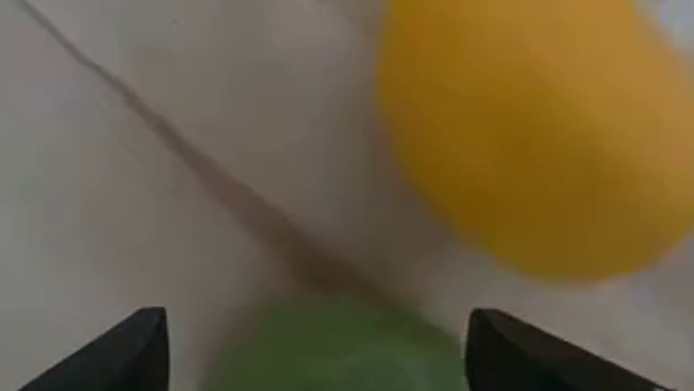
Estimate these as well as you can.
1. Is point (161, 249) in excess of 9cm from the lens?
Yes.
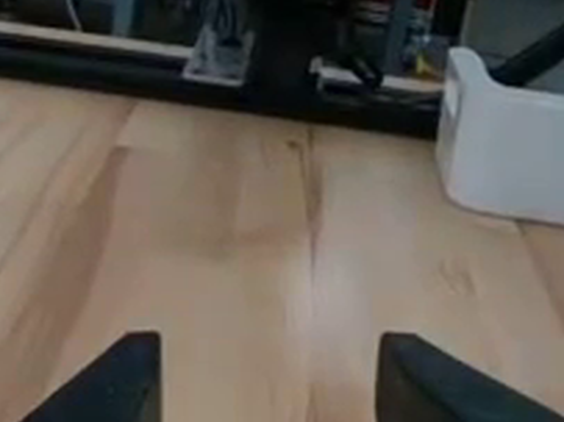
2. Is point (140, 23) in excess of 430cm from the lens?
No.
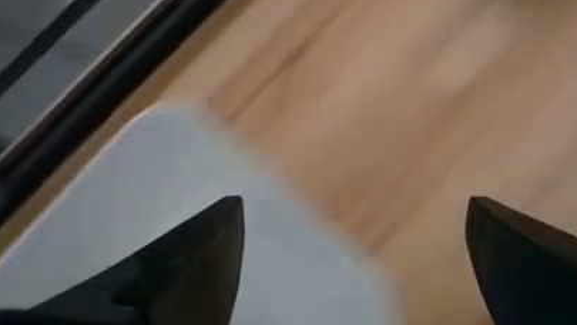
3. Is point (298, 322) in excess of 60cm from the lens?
No.
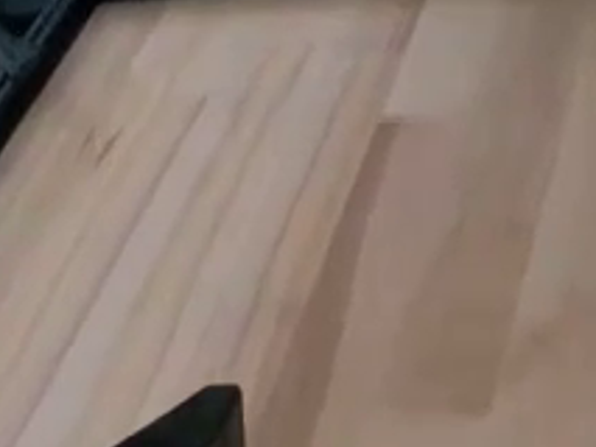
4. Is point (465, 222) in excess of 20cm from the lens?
Yes.
